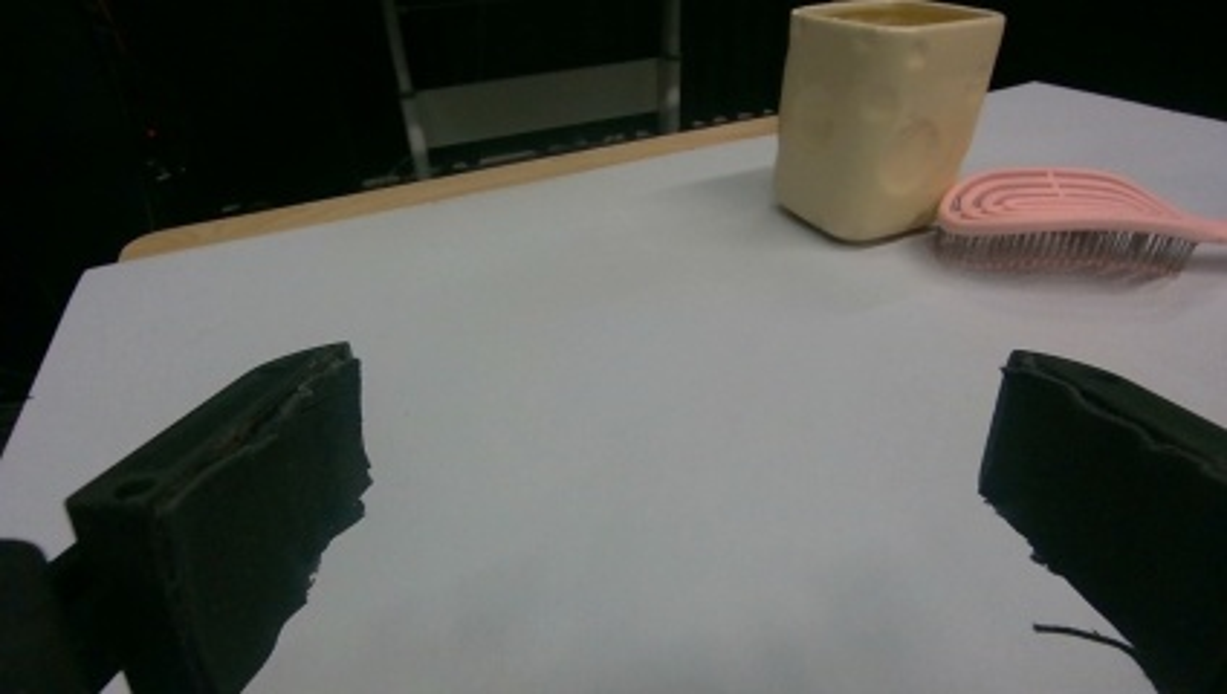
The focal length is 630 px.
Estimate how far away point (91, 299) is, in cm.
32.6
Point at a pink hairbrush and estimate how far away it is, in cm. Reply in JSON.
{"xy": [1028, 221], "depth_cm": 29.5}
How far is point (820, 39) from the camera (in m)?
0.31
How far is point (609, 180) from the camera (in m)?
0.44
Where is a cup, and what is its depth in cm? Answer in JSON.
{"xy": [892, 59], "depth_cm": 28.7}
